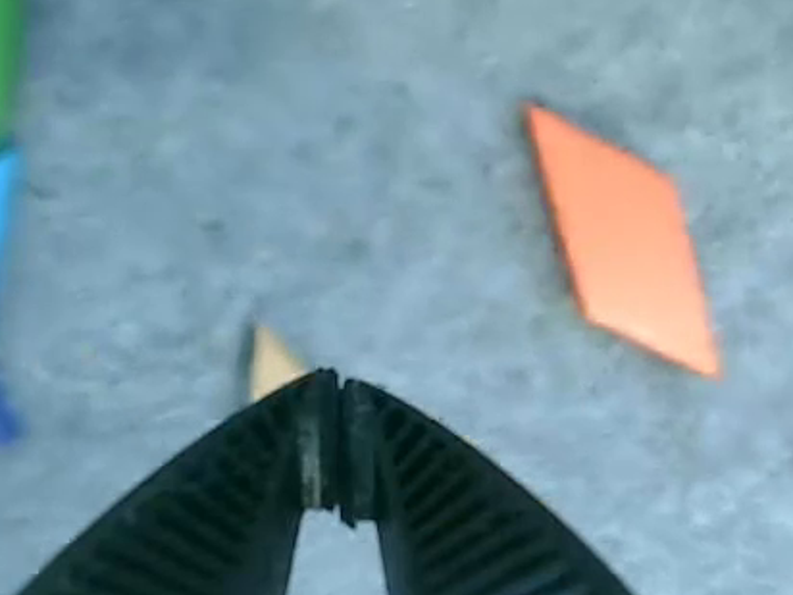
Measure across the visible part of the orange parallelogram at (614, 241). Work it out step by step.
Real span ~ 2.7 cm
Opposite edges: (560, 257), (687, 222)
Span in the image = sqrt((687 - 560)**2 + (257 - 222)**2) = 132 px
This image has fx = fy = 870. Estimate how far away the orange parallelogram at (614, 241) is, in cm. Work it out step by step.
Depth = focal length * real span / span in the image = 870 * 2.7 / 132 = 17.8 cm
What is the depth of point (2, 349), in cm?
18.9
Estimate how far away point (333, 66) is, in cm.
17.6
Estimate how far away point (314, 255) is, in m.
0.187
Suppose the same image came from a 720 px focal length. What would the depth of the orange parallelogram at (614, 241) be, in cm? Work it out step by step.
Depth = focal length * real span / span in the image = 720 * 2.7 / 132 = 14.7 cm
